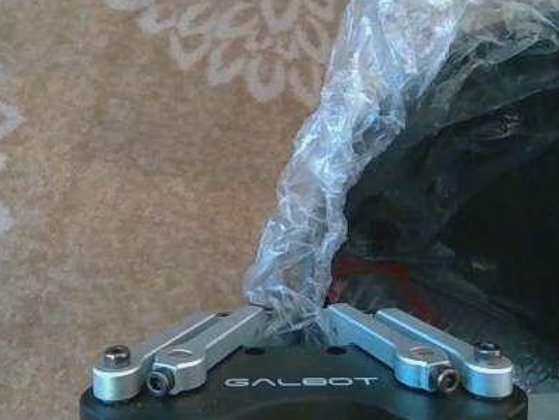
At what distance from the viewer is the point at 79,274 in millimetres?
446

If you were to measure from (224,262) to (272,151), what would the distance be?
0.394 feet

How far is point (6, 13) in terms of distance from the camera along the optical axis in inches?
20.64

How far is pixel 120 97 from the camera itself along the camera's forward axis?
515 mm

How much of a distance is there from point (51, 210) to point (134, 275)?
0.09 meters

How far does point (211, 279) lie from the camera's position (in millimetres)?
469

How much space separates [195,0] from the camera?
58.0cm

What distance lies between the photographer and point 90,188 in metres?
0.48

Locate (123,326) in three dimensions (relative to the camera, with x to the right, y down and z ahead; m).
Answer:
(-0.123, 0.091, 0.439)

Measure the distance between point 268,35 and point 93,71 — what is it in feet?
0.61

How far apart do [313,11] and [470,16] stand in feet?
1.55

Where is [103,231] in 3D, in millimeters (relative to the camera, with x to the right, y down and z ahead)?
(-148, 18, 464)

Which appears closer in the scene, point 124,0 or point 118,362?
point 118,362

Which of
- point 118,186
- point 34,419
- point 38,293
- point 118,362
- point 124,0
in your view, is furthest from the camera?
point 124,0

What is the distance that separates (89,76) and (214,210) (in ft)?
0.59

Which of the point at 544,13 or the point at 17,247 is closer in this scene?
the point at 544,13

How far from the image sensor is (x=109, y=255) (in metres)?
0.46

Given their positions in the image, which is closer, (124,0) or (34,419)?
(34,419)

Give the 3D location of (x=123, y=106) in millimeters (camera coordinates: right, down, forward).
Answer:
(-148, -98, 513)

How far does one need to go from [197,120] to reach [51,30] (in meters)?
0.17

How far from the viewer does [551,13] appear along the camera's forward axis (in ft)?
0.57

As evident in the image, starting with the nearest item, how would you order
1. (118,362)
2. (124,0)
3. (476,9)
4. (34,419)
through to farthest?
(118,362)
(476,9)
(34,419)
(124,0)

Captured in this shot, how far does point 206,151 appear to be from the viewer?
1.684 ft
